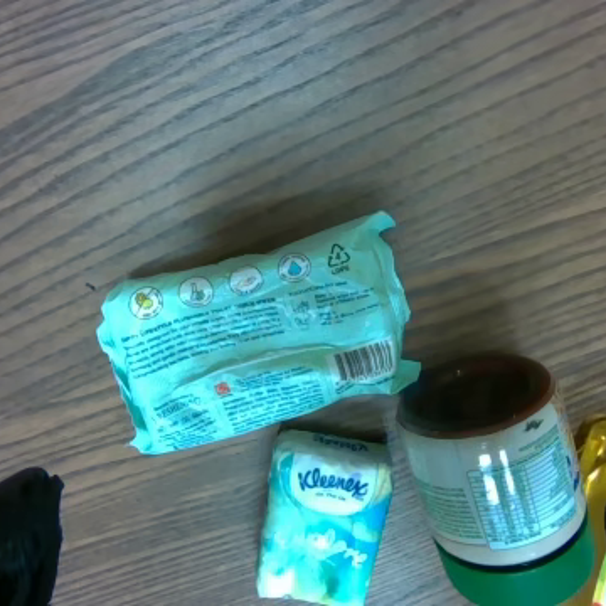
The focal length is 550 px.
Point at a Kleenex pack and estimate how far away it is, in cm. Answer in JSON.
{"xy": [325, 537], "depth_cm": 23.7}
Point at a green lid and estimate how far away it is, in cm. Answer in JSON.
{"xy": [520, 578], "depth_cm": 20.7}
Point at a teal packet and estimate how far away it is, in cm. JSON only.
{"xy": [255, 352], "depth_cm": 21.8}
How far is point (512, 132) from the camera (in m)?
0.228
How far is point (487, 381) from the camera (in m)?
0.226
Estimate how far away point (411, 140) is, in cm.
22.6
